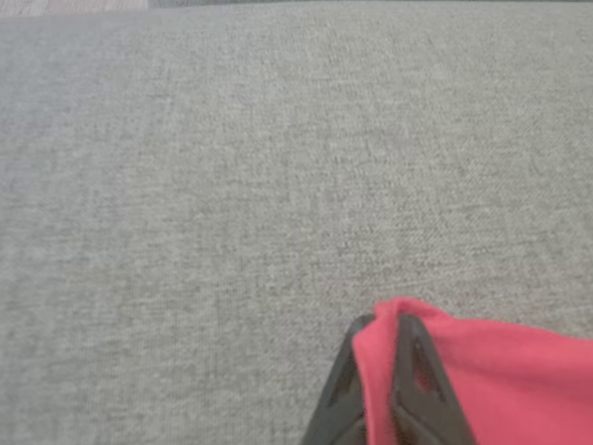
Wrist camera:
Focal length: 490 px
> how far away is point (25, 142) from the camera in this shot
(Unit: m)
Around 0.142 m.
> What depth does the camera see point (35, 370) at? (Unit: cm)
9.8 cm, roughly.
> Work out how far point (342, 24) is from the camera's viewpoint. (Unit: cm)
Estimated at 17.7 cm.
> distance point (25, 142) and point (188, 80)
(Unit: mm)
46 mm or so.
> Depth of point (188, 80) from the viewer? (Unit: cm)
15.8 cm from the camera.
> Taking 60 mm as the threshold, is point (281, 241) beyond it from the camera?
yes
